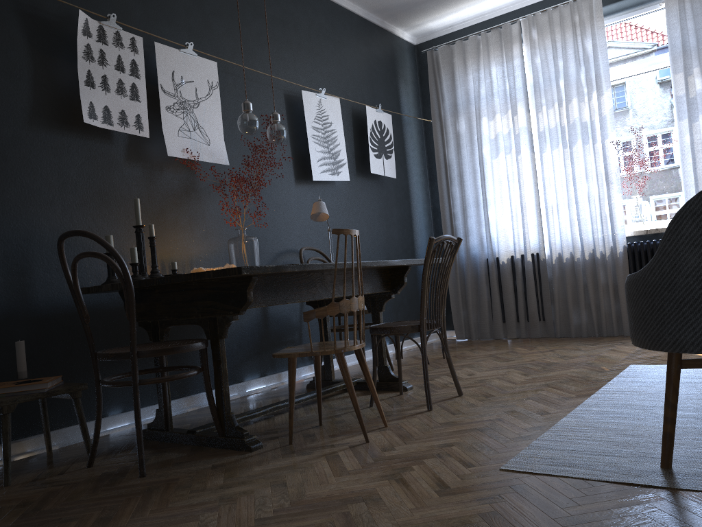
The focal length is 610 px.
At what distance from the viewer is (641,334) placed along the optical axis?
177 centimetres

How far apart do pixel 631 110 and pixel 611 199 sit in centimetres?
88

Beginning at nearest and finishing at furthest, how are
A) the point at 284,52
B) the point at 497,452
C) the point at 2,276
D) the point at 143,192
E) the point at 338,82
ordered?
the point at 497,452 → the point at 2,276 → the point at 143,192 → the point at 284,52 → the point at 338,82

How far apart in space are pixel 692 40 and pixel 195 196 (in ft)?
12.5

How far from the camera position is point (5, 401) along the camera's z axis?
229cm

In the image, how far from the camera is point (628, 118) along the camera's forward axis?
5173 mm

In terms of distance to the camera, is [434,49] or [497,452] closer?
[497,452]

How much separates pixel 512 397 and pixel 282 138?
180 centimetres

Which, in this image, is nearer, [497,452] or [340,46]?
[497,452]

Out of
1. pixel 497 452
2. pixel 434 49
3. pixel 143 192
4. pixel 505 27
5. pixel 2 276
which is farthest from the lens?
pixel 434 49

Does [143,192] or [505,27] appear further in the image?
[505,27]

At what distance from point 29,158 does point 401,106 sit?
367 cm

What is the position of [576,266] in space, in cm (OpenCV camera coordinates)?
(188, -6, 505)

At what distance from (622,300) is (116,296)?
379 cm

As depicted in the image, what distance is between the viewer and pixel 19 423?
271 cm

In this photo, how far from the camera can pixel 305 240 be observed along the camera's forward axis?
14.5ft

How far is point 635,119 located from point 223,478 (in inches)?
182

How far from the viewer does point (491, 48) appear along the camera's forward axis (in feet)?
18.0

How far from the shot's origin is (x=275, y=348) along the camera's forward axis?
4083 mm

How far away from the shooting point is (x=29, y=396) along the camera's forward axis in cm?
236

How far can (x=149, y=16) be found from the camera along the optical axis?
348 centimetres

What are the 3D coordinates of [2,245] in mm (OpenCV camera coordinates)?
(-1556, -124, 2714)

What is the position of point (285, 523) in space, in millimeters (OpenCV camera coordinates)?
(-176, 672, 1631)
